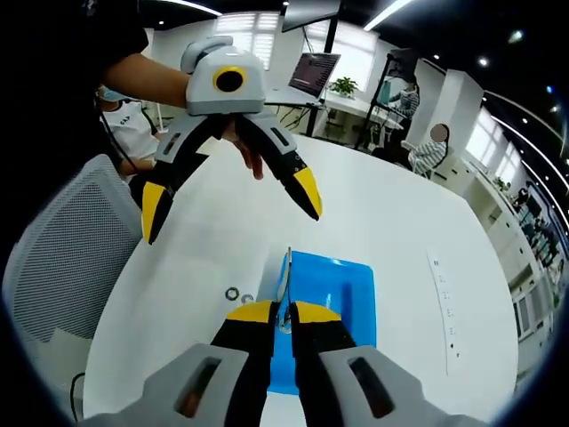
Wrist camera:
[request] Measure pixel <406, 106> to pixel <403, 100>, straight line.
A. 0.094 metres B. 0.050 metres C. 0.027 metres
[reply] A. 0.094 metres
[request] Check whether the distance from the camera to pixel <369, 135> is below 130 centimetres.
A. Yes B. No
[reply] B. No
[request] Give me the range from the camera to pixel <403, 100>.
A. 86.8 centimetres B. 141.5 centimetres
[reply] B. 141.5 centimetres
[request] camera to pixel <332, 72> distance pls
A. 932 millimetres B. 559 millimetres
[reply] B. 559 millimetres
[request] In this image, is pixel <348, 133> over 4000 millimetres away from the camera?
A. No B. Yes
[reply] A. No
